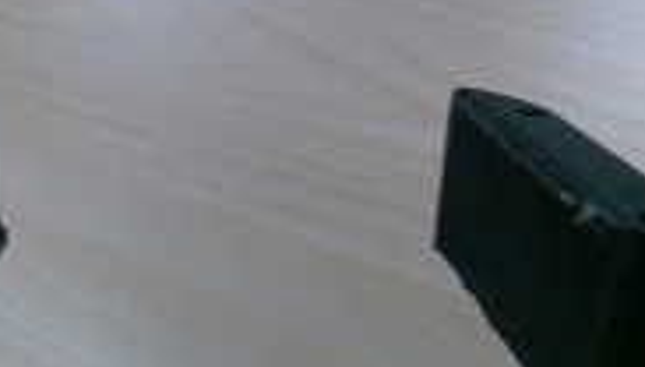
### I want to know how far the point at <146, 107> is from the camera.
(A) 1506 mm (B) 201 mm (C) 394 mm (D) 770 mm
B

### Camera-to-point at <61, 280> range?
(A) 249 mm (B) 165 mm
B

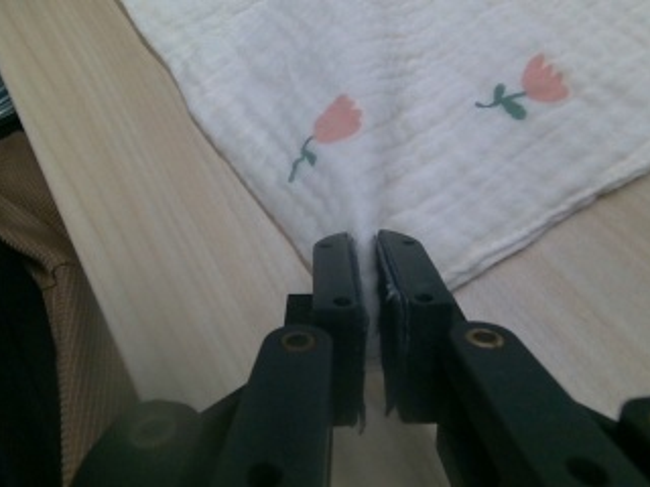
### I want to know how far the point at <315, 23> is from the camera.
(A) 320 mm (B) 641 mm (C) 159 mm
C

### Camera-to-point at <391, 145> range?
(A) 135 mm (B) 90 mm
A

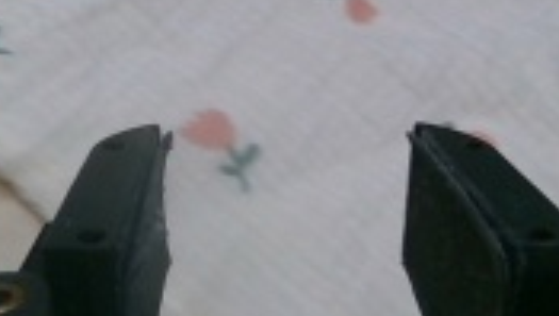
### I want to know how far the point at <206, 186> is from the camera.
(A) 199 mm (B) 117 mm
A

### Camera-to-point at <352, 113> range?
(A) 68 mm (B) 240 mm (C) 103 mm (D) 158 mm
B

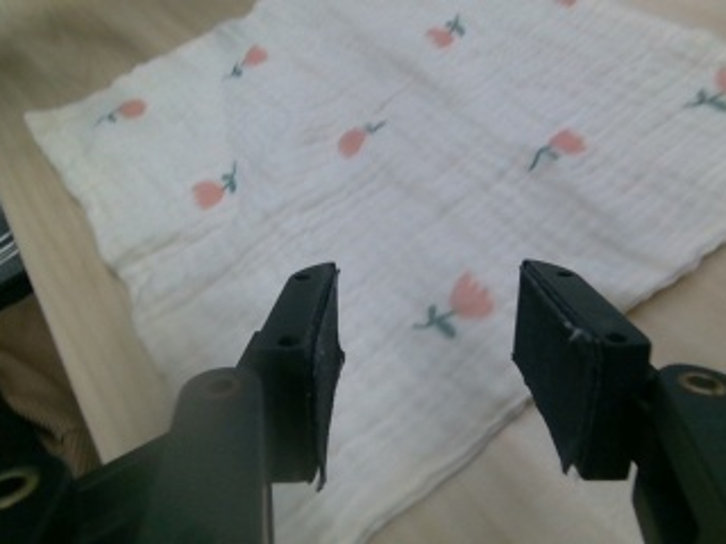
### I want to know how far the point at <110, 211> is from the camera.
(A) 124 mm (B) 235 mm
B

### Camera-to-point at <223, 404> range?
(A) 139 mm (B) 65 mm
B

